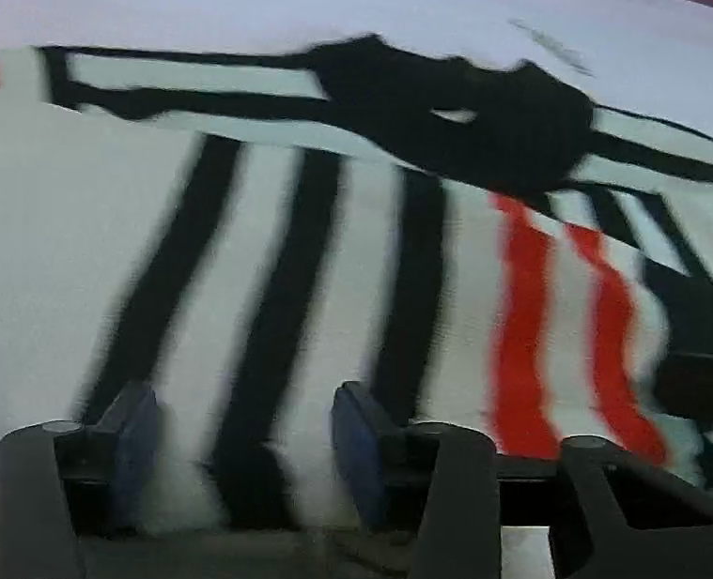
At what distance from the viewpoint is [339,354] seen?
0.197 meters

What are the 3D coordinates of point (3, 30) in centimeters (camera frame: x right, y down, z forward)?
(-16.6, -12.3, 28.8)

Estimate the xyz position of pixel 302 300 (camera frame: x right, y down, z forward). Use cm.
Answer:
(-1.6, 0.3, 20.7)

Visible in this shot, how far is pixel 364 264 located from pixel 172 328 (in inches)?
2.51

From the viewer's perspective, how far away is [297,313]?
0.204 metres

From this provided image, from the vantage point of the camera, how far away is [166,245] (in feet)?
0.696

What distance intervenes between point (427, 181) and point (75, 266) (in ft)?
0.408

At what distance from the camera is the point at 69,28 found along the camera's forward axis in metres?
0.301

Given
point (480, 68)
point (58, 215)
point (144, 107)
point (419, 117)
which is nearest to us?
point (58, 215)

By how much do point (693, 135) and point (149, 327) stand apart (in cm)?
33.2

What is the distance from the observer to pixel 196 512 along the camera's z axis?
6.46 inches

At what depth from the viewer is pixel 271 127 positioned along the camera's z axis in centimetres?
27.7

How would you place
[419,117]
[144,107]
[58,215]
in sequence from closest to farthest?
[58,215], [144,107], [419,117]

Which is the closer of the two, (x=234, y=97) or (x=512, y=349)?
(x=512, y=349)

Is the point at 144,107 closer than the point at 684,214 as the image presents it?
Yes

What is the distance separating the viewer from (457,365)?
0.202 meters

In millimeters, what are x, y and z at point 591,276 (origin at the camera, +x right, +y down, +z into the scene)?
(85, -4, 244)

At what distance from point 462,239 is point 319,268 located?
0.050 meters

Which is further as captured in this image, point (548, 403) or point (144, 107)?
point (144, 107)

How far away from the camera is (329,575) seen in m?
0.168

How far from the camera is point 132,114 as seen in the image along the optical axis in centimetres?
26.2

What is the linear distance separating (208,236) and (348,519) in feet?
0.323

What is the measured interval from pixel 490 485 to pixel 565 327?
14.5 centimetres
